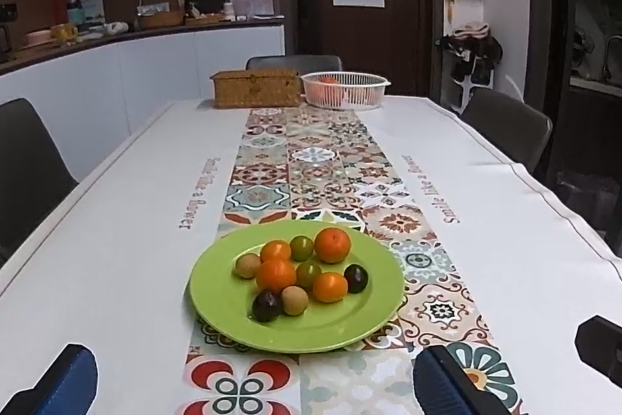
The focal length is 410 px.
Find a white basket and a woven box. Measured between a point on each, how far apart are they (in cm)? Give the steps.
White basket: pixel (334, 89), depth ≈ 105.2 cm
Woven box: pixel (239, 89), depth ≈ 112.7 cm
Gap in the image plane ≈ 26.5 cm
Depth gap = 112.7 - 105.2 = 7.5 cm
Straight-line distance = √(gap in the image plane² + depth gap²) = √(26.5² + 7.5²) = 27.5 cm
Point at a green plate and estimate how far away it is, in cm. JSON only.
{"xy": [221, 297], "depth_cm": 40.0}
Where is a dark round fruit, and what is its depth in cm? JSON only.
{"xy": [356, 276], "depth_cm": 40.1}
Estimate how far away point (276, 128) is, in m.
0.937
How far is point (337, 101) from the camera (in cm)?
107.2
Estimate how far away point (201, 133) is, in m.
0.949
